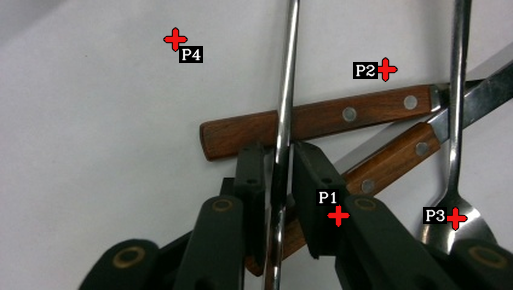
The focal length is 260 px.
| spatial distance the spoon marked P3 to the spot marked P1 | 8.5 cm |
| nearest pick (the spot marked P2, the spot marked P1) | The spot marked P1 |
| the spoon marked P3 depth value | 11.9 cm |
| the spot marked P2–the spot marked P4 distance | 9.2 cm |
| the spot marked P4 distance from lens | 11.0 cm |
